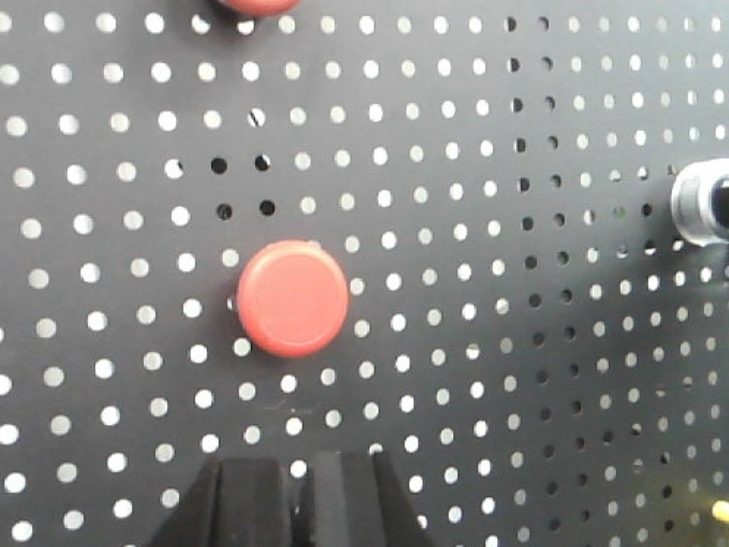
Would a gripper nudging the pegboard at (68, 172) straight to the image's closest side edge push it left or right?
left
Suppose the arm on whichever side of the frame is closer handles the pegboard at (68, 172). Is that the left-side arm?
yes
